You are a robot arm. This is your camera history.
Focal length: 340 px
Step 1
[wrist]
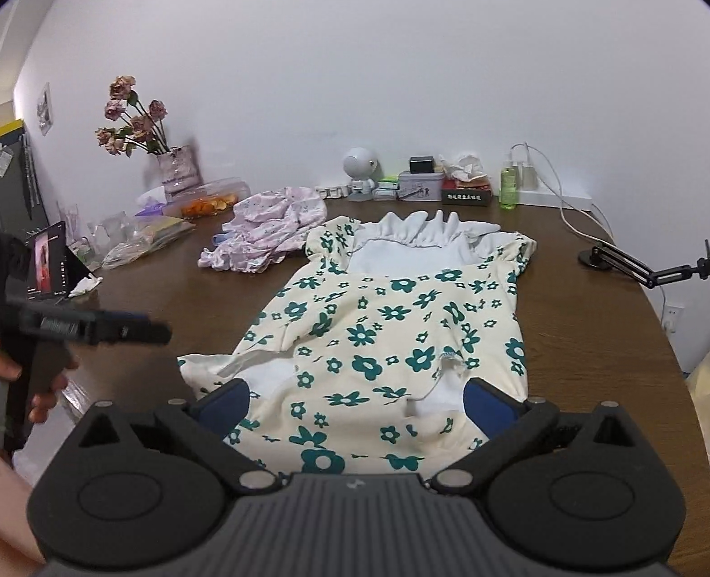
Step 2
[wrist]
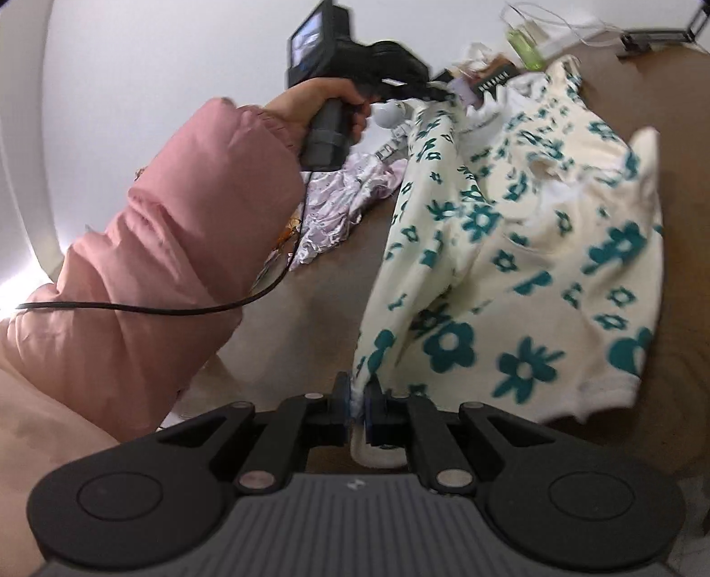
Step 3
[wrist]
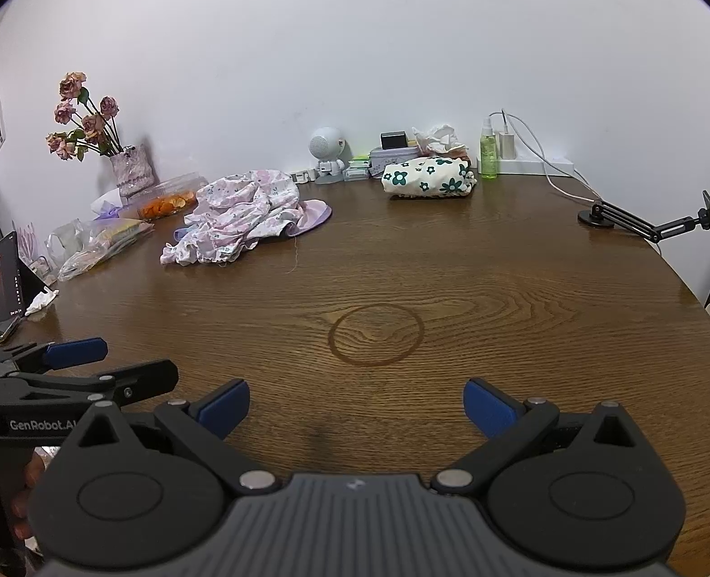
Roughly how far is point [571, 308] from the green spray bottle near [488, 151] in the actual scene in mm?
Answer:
452 mm
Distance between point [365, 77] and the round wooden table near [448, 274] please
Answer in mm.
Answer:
568 mm
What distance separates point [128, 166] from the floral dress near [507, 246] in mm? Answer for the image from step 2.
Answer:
1697 mm
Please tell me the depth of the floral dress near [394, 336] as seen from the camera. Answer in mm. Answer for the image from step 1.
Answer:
336 mm
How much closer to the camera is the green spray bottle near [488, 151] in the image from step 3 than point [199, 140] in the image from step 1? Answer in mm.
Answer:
409 mm
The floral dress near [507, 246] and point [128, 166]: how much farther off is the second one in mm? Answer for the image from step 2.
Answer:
1109 mm
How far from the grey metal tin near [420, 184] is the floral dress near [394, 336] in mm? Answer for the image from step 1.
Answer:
497 mm
